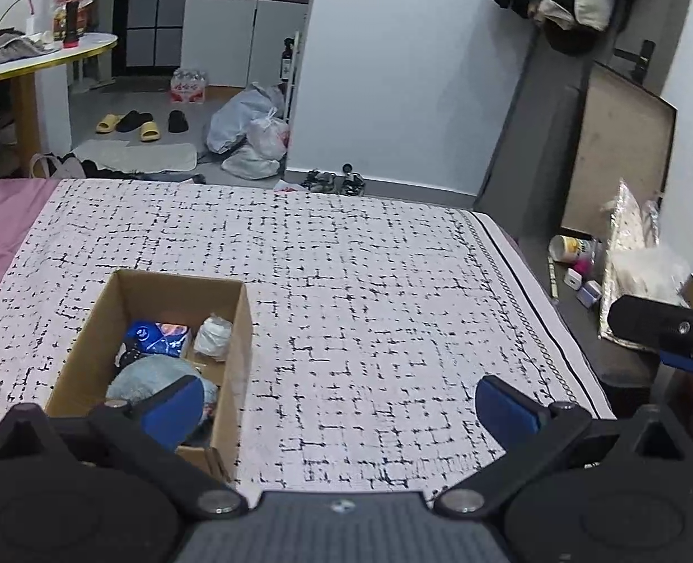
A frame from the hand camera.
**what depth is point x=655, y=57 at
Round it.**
33 in.

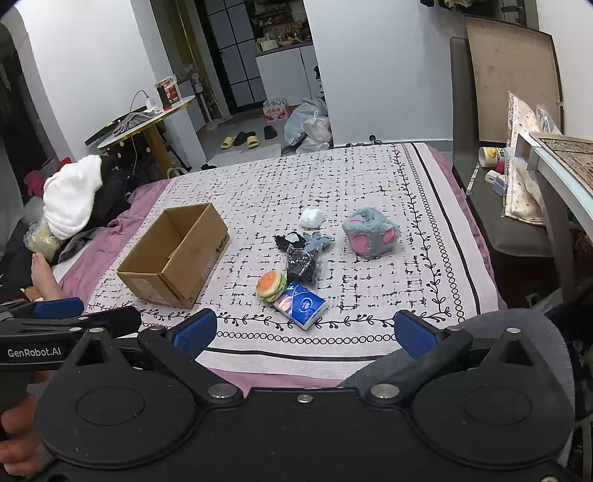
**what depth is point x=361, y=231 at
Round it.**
18 in.

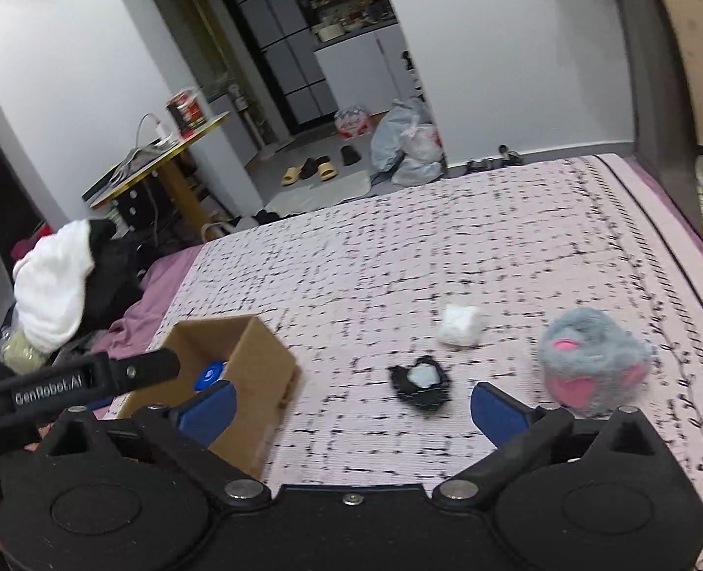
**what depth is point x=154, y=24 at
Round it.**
53 in.

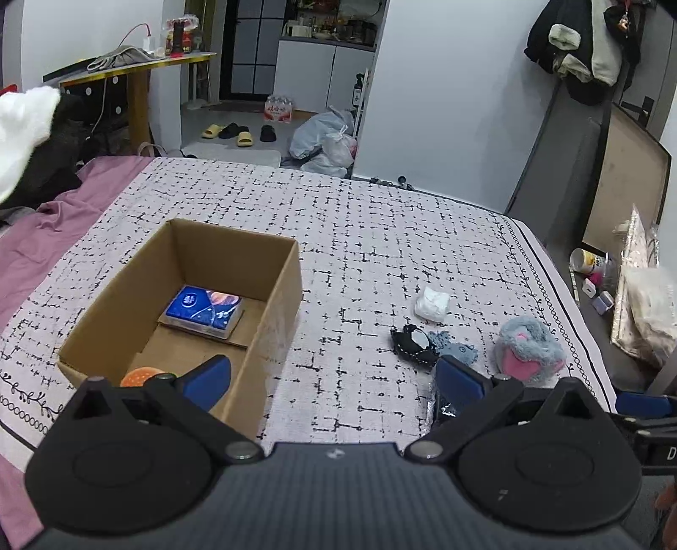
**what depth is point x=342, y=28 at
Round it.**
84 in.

